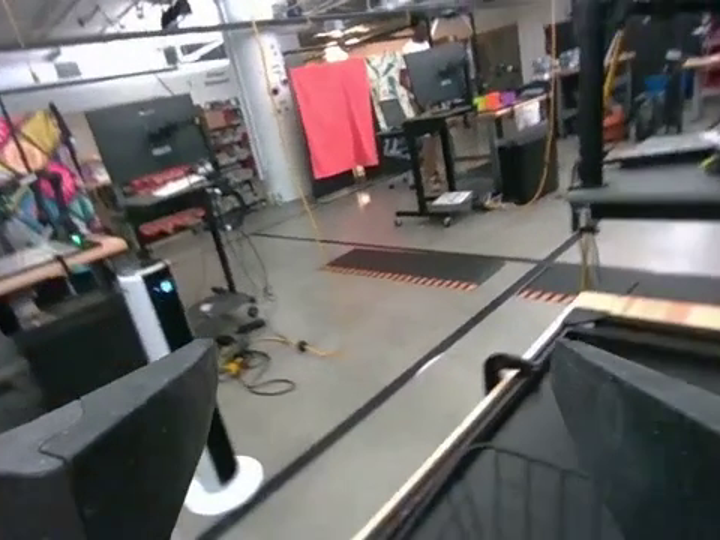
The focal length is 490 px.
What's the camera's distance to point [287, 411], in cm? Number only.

231.0

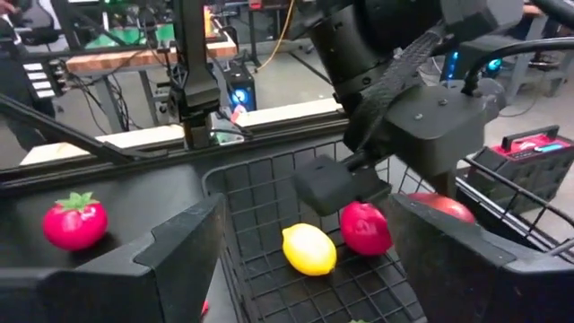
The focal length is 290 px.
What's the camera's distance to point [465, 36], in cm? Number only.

15.9

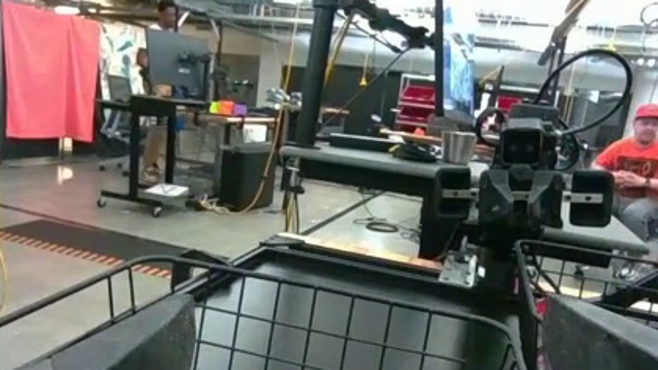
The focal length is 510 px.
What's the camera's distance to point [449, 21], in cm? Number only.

110.6

